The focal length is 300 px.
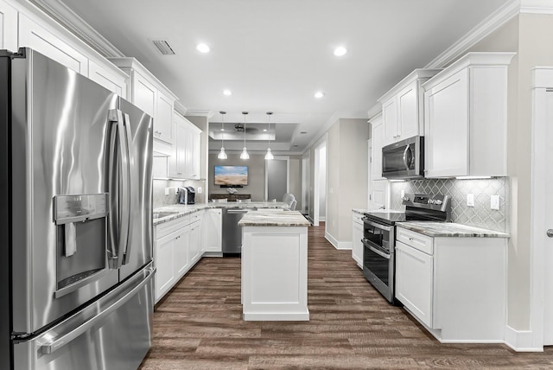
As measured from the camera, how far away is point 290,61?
3.33m

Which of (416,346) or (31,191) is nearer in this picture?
(31,191)

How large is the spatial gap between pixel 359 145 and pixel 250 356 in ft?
14.7

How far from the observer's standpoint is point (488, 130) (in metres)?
2.36

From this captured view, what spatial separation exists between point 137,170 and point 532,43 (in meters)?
3.00

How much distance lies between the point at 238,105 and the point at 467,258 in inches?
157

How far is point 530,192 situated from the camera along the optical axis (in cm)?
221

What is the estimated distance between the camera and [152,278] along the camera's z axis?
2.12 meters

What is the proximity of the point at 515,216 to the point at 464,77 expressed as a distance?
1151 millimetres

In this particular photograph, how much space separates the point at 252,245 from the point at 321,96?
112 inches

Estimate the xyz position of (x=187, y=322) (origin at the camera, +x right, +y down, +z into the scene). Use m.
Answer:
(-0.79, 1.22, 2.64)

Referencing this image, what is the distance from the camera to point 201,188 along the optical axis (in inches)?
219

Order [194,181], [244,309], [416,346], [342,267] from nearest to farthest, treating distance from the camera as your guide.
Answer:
[416,346] < [244,309] < [342,267] < [194,181]

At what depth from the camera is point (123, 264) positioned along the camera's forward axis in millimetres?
1636

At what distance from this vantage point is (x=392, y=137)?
3.63 m

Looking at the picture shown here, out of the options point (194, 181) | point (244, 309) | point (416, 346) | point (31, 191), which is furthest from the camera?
point (194, 181)

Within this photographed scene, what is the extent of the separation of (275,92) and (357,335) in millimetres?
3345

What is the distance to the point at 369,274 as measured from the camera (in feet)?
12.0

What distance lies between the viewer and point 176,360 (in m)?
2.08

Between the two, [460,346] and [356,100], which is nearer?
[460,346]

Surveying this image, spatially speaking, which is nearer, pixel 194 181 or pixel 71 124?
pixel 71 124

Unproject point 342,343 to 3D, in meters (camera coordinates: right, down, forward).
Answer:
(0.52, 1.24, 2.32)

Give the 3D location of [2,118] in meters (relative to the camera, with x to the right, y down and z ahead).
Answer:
(-1.06, -0.26, 1.16)
